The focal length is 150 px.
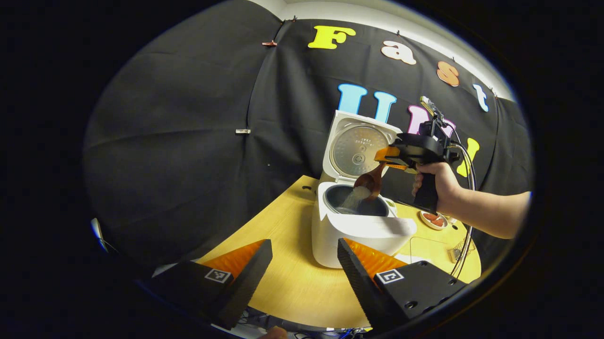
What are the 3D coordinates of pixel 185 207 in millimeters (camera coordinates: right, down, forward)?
(-581, 208, 563)

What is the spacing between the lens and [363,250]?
0.364ft

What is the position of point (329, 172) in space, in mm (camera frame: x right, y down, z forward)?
(93, 12, 505)

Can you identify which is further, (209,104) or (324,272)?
(209,104)

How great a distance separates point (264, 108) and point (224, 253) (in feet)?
2.829

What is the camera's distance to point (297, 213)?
0.547m

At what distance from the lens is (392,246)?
24.6 cm

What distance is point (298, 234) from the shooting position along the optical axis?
432 mm

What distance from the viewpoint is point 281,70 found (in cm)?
75.2

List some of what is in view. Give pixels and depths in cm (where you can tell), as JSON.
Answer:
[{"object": "white rice cooker", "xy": [359, 231], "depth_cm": 24.4}, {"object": "brown wooden spoon", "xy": [371, 180]}, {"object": "small wire rack", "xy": [456, 254]}]

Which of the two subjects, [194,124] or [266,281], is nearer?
[266,281]

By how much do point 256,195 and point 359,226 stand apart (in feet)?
2.841

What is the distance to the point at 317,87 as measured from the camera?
2.512ft

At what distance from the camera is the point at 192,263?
0.065 m

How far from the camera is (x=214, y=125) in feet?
2.056

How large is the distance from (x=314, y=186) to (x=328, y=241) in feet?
1.794

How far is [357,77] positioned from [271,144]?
0.702 metres

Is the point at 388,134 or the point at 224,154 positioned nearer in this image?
the point at 388,134
